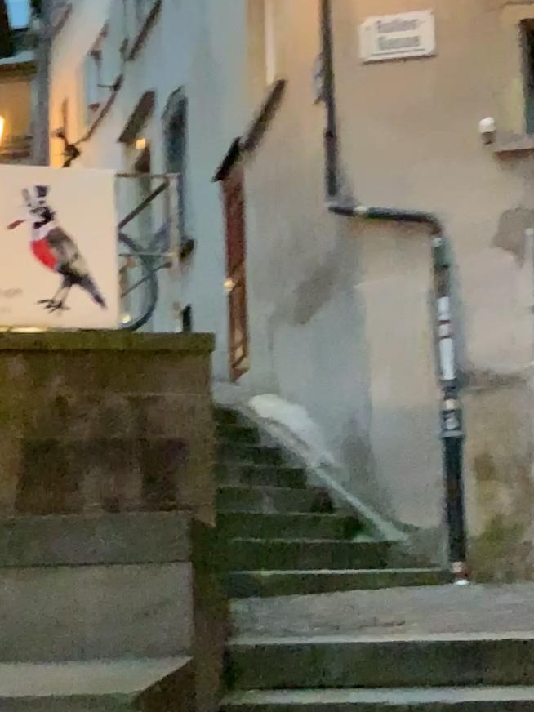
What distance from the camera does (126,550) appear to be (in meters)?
3.08

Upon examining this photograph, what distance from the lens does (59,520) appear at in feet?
10.4

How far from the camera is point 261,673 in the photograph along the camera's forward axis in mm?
4193

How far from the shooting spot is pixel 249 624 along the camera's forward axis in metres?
4.53

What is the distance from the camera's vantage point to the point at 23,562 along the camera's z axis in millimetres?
3109
